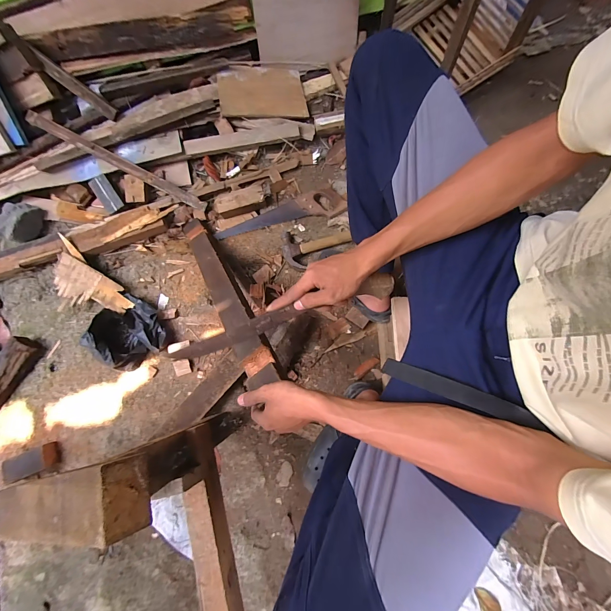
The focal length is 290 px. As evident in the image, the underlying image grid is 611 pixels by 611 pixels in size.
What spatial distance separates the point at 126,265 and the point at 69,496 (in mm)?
720

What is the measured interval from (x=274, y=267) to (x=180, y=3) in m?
0.797

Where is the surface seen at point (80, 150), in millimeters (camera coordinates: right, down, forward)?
(-619, -427, 790)

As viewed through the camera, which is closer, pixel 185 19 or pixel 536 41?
pixel 185 19

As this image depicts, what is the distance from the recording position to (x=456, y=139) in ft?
1.347

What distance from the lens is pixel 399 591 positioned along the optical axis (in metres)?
0.275

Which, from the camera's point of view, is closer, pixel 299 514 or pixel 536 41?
pixel 299 514

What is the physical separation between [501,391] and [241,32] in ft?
3.704

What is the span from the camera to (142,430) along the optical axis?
720 millimetres

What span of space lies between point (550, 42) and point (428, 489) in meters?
1.548

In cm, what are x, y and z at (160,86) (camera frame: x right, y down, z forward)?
(-42.2, -63.9, 83.6)

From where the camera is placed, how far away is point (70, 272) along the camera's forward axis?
0.783m

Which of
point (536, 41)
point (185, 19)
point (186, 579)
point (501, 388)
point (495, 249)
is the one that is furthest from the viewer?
point (536, 41)

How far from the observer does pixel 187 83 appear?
85.3 cm

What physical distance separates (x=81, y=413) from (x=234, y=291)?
53.5 cm

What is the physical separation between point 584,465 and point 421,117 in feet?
1.413

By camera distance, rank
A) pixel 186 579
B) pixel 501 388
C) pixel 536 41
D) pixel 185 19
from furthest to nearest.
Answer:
pixel 536 41, pixel 185 19, pixel 186 579, pixel 501 388

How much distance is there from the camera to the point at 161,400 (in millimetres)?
737

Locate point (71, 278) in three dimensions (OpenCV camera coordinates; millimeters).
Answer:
(-637, -73, 783)

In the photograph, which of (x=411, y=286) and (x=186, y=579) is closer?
(x=411, y=286)

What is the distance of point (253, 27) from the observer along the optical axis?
2.829ft

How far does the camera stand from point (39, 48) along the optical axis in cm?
74.9

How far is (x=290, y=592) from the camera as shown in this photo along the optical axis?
29.5 centimetres
